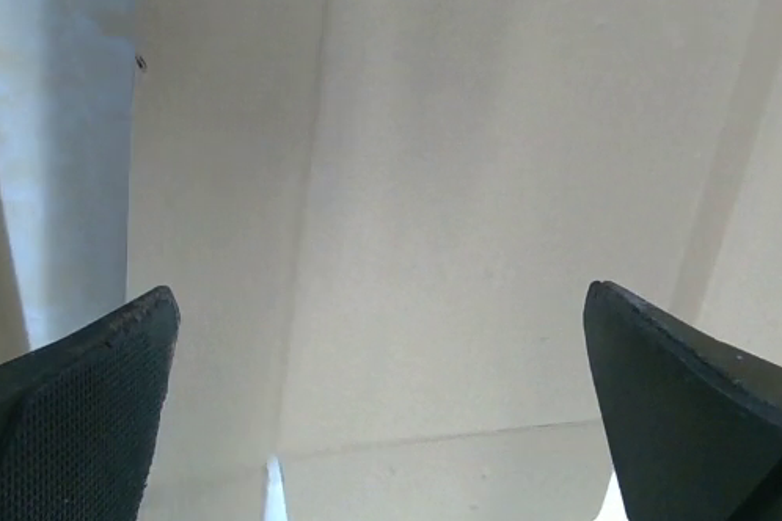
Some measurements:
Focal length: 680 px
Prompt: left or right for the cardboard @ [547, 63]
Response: right

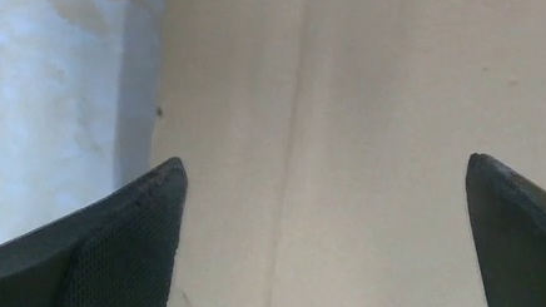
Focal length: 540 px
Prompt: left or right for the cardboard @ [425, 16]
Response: right

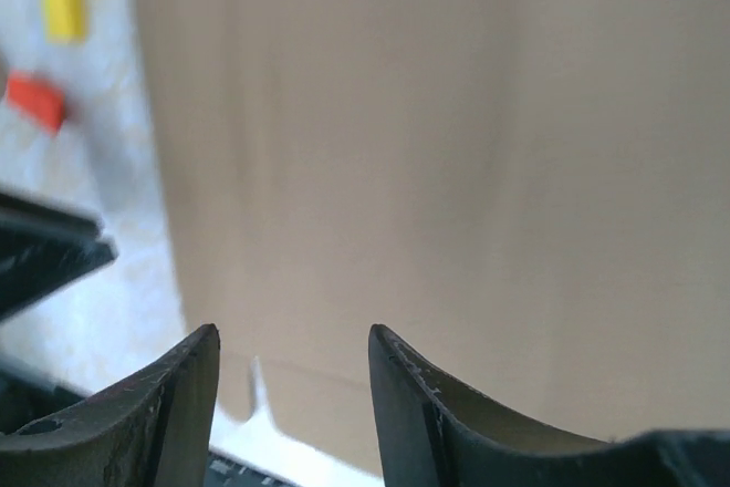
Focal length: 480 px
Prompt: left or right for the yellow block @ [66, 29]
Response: left

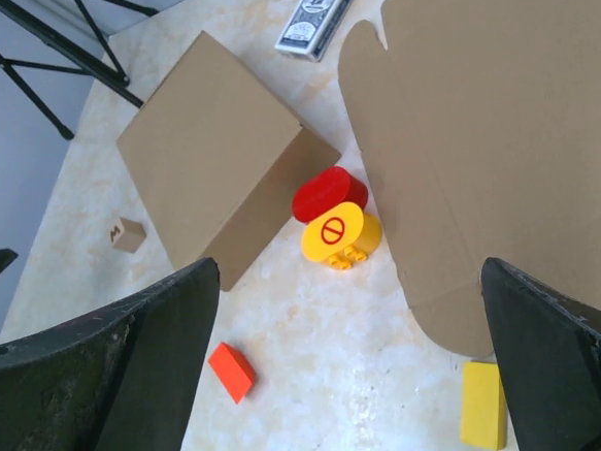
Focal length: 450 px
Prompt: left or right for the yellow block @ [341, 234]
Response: left

